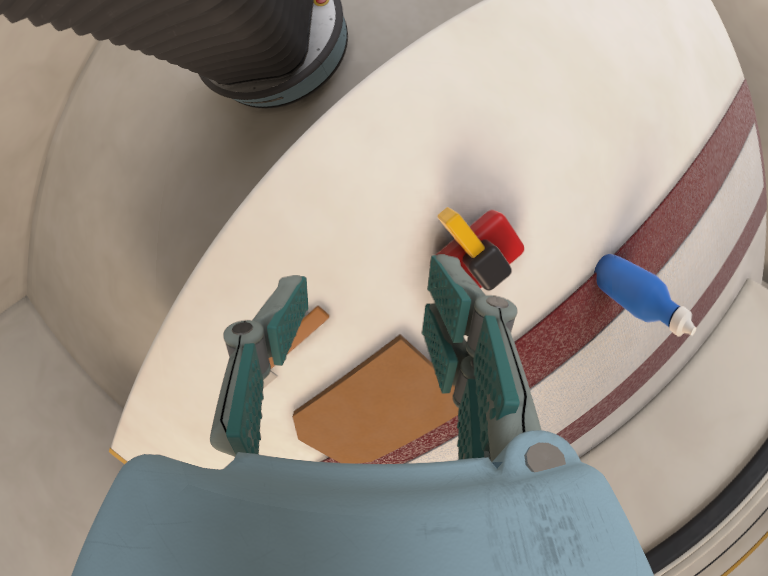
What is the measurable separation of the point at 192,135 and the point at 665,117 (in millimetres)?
1451

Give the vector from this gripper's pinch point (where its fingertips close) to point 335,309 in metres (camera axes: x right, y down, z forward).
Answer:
(-0.058, 0.019, 0.261)

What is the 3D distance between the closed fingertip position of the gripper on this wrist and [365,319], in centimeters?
27.1

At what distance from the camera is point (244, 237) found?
0.343 m

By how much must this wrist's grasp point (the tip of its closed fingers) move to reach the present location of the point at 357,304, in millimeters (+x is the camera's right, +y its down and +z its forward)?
(-28, 12, 259)

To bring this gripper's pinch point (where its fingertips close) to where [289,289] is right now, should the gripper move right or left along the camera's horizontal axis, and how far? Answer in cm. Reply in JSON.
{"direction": "left", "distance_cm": 3.4}

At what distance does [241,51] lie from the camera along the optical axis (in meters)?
0.431

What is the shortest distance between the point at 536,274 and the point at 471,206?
145mm

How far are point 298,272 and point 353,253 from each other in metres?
0.077

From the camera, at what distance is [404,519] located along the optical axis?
0.028 m

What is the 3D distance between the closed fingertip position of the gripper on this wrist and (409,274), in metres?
0.249

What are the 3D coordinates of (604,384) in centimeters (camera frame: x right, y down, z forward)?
(47.9, 20.9, 47.9)

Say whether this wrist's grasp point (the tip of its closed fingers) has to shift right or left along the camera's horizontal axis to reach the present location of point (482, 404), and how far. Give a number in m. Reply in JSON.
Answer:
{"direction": "right", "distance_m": 0.033}

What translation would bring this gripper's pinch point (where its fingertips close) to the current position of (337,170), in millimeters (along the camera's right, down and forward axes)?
(-46, -147, 186)

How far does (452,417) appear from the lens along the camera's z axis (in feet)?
1.552

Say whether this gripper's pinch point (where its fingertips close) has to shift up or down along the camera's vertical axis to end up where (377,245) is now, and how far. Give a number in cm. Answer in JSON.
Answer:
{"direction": "up", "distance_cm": 6.3}

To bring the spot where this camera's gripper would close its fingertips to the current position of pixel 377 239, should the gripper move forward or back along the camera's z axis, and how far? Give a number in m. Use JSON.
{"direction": "forward", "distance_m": 0.223}

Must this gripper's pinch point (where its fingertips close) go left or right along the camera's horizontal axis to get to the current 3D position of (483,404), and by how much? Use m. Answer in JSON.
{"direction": "right", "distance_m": 0.033}

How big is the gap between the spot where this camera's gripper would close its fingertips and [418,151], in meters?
0.251

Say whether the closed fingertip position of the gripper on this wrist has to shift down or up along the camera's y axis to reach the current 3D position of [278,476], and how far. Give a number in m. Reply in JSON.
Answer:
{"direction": "down", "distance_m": 0.018}
